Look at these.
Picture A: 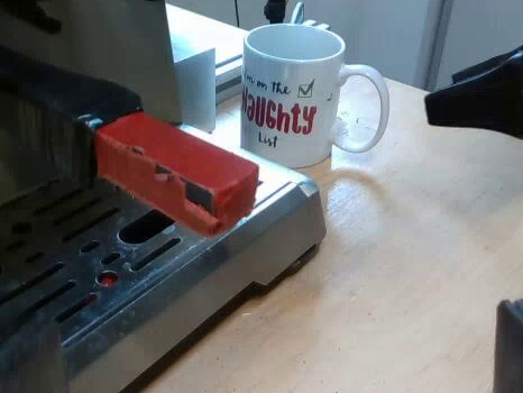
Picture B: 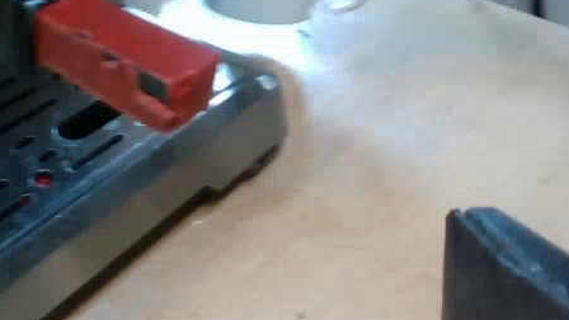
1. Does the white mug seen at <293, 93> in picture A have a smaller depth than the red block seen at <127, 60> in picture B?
No.
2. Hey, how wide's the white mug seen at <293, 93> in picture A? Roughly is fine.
About 0.12 metres.
